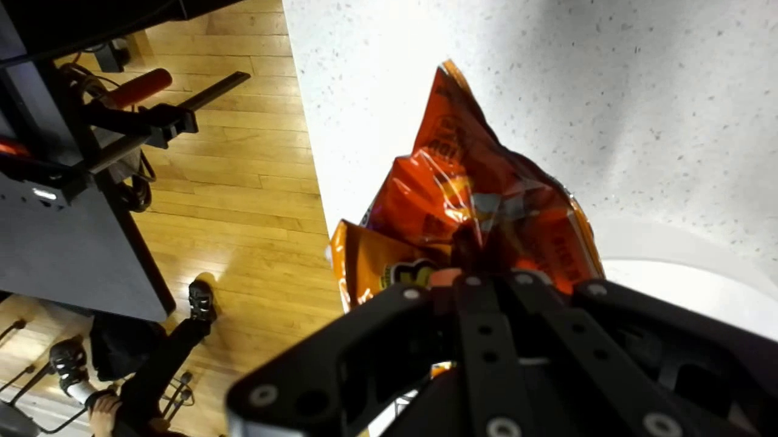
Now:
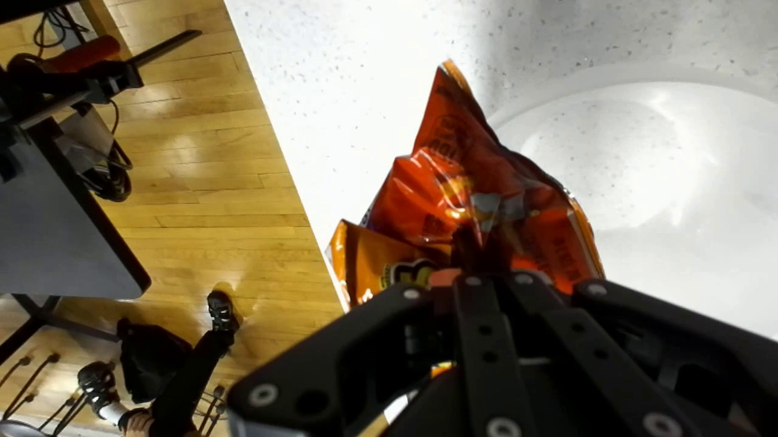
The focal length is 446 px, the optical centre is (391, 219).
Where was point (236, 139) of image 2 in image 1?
[242, 138]
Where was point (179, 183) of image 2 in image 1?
[177, 172]
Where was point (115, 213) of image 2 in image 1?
hidden
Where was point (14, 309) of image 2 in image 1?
out of view
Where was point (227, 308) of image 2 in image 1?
[207, 299]
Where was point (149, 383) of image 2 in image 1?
[117, 362]
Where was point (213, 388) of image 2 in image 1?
[181, 374]
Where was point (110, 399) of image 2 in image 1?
[80, 378]
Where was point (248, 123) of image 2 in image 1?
[256, 125]
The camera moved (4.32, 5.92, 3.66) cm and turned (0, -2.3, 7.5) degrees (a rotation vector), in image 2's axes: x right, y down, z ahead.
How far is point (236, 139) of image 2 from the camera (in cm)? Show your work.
Same point in image 1: (242, 138)
Lens distortion: small
Without the rotation = (242, 138) rotated by (0, 2.3, -7.5) degrees = (252, 158)
Shift in y = 158 − 139 = 19 px
Pixels from centre = 158 − 219 = -61 px
Depth = (focal length × move down − pixels from centre × move ahead) / shift = (446 × 5.92 − (-61) × 3.66) / 19 = (2640.32 − (-223.26)) / 19 = 2863.58 / 19 = 150.7 cm
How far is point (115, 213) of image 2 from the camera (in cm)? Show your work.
Same point in image 1: hidden, so can't triangulate
Depth ≈ 186.4 cm
